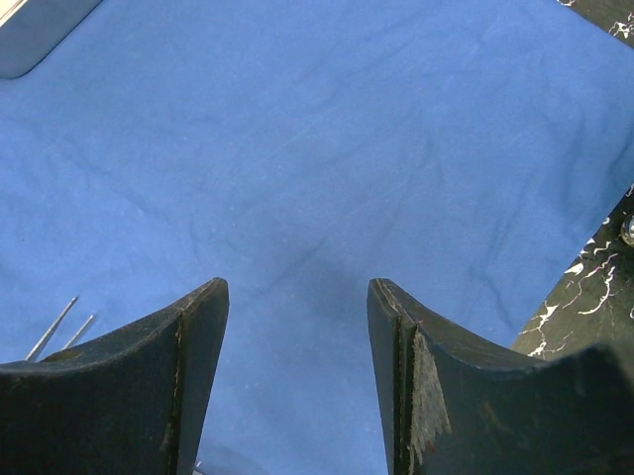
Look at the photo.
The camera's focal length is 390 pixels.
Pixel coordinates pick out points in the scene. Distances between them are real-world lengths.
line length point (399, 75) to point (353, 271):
14.4 centimeters
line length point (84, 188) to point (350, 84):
21.1 centimeters
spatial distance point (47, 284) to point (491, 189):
32.7 centimeters
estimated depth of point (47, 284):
28.5 centimeters
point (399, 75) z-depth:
27.9 centimeters
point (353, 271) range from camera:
26.9 centimeters
